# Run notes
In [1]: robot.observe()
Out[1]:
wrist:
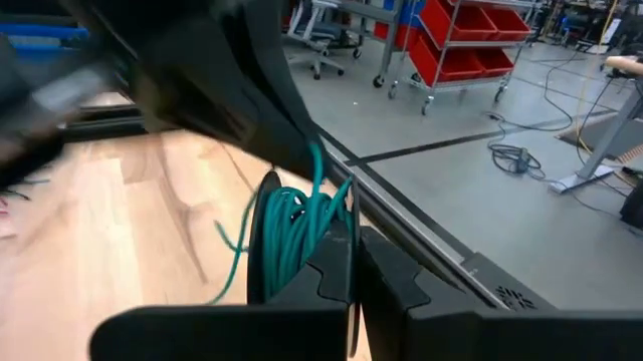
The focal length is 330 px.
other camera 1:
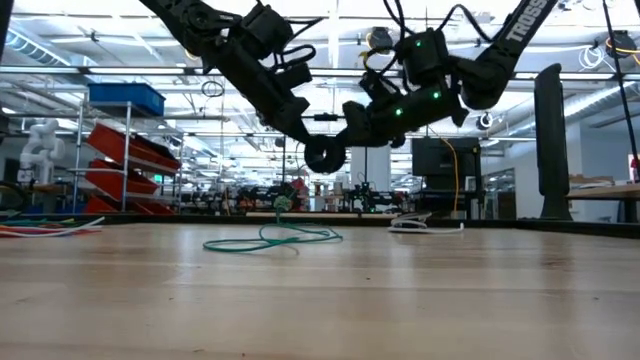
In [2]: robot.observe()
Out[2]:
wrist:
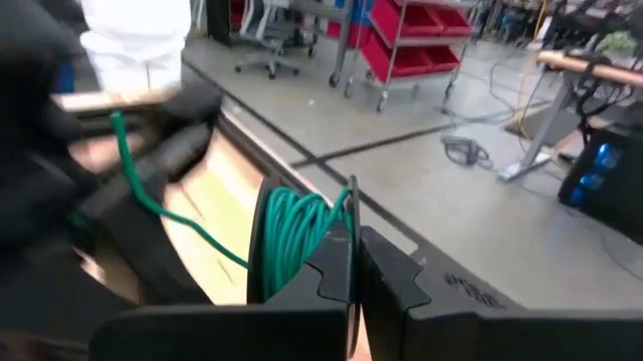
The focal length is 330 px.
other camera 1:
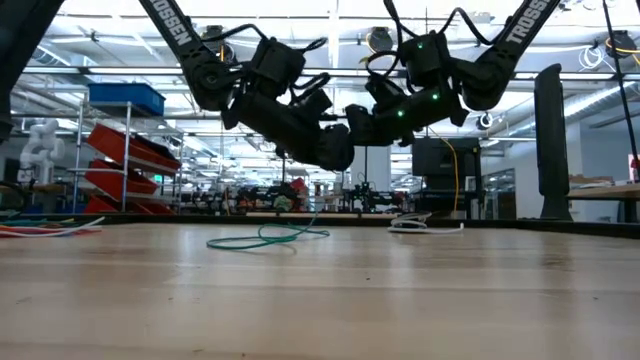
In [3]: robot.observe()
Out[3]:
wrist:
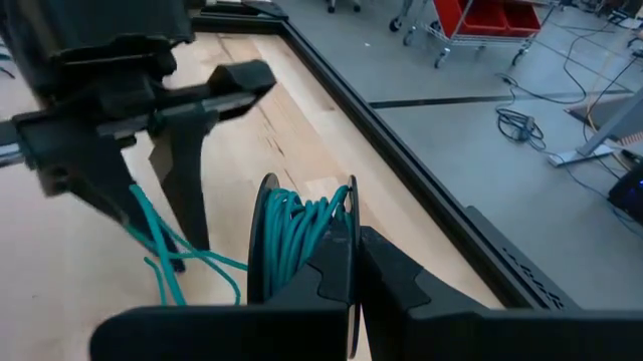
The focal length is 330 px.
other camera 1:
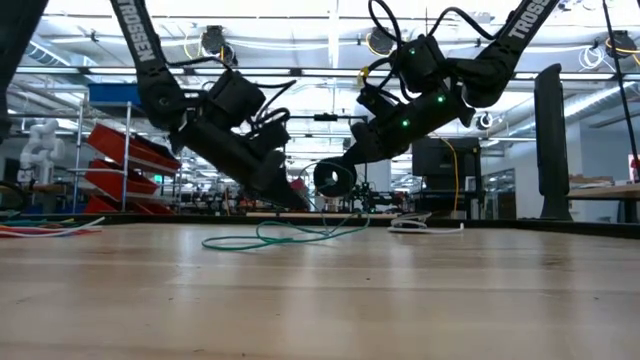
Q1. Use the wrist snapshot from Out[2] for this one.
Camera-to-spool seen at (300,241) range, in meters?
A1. 0.11

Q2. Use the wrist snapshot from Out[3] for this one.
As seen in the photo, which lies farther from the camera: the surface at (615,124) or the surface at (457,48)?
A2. surface at (457,48)

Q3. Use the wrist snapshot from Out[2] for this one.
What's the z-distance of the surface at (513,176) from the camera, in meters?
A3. 2.16

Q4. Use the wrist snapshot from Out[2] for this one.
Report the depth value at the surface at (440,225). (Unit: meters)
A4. 1.66

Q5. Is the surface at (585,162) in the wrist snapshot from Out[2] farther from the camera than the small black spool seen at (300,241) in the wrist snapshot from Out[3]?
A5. yes

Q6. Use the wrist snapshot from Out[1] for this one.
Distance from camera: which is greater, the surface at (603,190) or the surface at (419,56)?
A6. surface at (419,56)

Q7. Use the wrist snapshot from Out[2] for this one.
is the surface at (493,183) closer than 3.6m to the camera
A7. yes

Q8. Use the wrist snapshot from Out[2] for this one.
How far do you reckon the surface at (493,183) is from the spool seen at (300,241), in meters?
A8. 2.27

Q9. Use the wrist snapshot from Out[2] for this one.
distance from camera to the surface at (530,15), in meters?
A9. 5.18

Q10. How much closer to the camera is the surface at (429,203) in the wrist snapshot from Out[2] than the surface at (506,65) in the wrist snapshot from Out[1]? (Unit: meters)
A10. 1.29

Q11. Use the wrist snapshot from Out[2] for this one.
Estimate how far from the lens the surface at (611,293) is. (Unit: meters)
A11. 1.39

